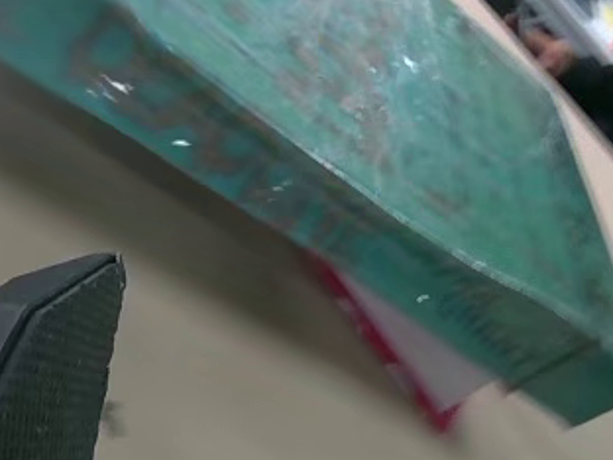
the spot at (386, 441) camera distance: 7.8 inches.
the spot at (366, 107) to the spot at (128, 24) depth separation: 2.0 inches.
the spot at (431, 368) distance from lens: 8.6 inches.
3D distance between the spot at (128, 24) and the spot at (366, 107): 2.7 inches.
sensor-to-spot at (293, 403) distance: 7.1 inches.
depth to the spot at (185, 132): 6.3 inches.
